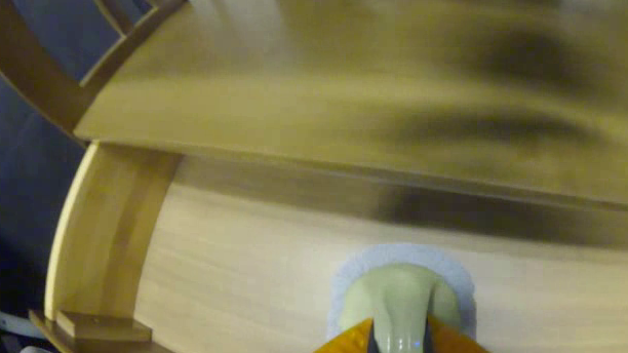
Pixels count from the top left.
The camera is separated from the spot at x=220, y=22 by 249 mm.
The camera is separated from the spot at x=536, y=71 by 151 mm.
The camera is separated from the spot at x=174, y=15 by 286 mm.
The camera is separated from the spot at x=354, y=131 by 159 mm.
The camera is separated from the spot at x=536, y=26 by 169 mm.
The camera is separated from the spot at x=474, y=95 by 152 mm.
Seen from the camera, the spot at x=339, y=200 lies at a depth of 288 mm.
